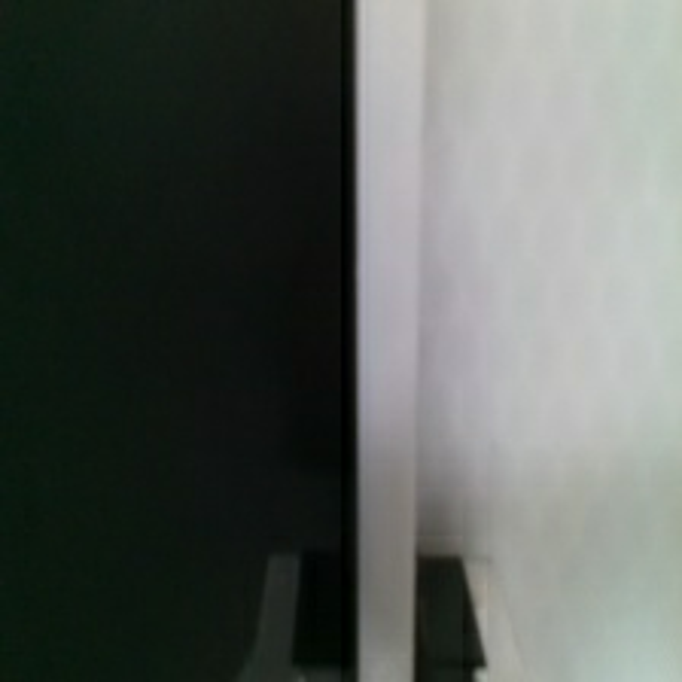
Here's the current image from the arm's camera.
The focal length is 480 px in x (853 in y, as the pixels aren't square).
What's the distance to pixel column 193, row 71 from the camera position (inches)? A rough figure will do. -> 3 inches
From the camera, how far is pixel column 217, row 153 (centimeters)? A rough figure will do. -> 8 centimeters
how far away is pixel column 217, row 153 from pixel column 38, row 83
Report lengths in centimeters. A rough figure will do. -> 3 centimeters
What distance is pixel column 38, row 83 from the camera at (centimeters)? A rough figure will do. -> 8 centimeters
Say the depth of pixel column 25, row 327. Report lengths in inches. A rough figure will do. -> 4 inches
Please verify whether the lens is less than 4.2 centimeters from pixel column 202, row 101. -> no
